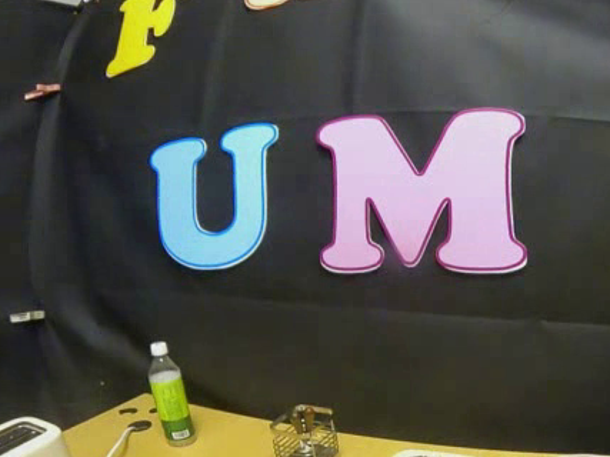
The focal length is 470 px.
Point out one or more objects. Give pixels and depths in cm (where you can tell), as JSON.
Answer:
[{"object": "green-labelled bottle", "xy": [173, 393], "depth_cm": 77.6}, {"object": "small wire basket", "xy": [307, 442]}]

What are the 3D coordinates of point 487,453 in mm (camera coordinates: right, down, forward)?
(278, 410, 622)

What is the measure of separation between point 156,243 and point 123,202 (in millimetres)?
169

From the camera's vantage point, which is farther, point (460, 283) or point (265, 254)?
point (265, 254)

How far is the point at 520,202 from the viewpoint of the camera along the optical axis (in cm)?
68.0

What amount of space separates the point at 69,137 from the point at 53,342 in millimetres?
649

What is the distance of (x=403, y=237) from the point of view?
2.504 feet

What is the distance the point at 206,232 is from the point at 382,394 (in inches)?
20.11

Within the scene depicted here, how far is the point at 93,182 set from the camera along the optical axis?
1165mm

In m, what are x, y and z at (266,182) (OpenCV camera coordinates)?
(-0.076, -0.102, 0.892)

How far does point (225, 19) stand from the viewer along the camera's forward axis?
95.9 centimetres

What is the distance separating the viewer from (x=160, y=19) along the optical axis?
107.5cm

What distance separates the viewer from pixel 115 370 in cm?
113.6

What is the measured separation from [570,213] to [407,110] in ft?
1.090

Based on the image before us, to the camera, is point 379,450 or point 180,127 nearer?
point 379,450

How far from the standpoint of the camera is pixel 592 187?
630mm

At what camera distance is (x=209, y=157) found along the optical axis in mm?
962

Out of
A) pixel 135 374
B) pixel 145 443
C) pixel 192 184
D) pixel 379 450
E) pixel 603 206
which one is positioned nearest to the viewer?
pixel 603 206
